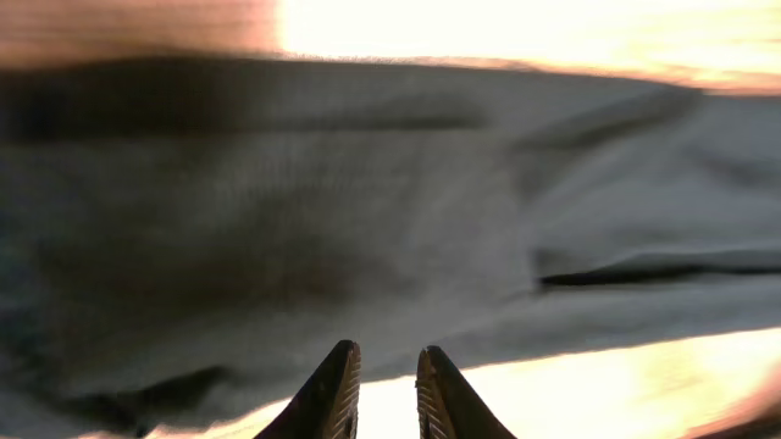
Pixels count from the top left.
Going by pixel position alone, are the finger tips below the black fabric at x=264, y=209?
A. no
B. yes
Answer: B.
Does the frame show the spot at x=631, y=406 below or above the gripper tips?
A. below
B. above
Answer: A.
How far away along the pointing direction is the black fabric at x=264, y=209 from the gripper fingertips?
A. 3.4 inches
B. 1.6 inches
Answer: A.
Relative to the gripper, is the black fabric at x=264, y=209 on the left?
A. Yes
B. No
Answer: A.
